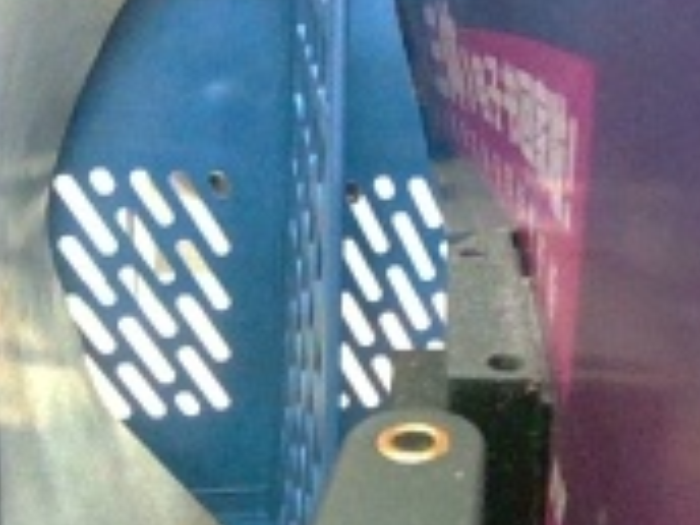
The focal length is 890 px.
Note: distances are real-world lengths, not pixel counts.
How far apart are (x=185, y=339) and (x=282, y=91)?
8.7 cm

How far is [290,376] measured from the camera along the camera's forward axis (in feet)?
0.884

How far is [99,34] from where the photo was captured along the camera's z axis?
23.1 cm

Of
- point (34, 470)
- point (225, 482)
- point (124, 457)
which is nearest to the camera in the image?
point (34, 470)

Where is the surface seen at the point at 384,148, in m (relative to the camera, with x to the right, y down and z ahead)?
(0.011, -0.035, 0.269)

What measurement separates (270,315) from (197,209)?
4.3 cm

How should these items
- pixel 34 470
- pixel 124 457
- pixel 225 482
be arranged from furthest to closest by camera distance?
pixel 225 482
pixel 124 457
pixel 34 470

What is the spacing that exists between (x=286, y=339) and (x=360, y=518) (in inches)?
8.21

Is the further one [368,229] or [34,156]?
[368,229]

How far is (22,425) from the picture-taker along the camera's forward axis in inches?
8.90

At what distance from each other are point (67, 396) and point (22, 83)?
9.4 cm

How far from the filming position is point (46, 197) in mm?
252

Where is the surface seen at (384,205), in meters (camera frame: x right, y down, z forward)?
(0.012, -0.018, 0.277)

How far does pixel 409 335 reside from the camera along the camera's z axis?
299 millimetres

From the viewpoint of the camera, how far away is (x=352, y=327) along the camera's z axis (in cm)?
29.6

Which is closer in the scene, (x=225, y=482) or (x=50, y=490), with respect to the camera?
(x=50, y=490)

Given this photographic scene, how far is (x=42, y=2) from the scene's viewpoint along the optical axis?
20.1 cm

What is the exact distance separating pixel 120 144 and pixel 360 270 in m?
0.082

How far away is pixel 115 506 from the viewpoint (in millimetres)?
258

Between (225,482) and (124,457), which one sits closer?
(124,457)

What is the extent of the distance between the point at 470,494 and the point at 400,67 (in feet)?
0.663

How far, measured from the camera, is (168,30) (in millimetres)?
246

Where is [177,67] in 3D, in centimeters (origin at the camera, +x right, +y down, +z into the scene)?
(-4.7, -5.4, 25.1)
